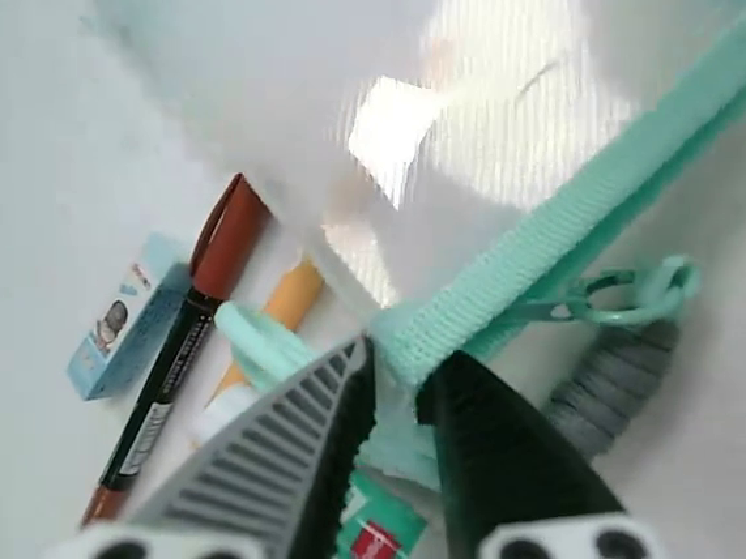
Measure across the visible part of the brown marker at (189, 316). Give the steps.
Real size: about 13.0 cm
Endpoints: (86, 522), (253, 189)
Apparent size = sqrt((253 - 86)^2 + (522 - 189)^2) = 373 px
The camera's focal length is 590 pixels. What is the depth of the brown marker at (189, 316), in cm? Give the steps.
Depth = focal length * real size / apparent size = 590 * 13.0 / 373 = 20.6 cm
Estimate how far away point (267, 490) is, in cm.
8.7
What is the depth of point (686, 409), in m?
0.134
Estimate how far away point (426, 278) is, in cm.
16.4
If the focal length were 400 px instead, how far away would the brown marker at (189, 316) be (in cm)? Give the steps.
Depth = focal length * real size / apparent size = 400 * 13.0 / 373 = 13.9 cm
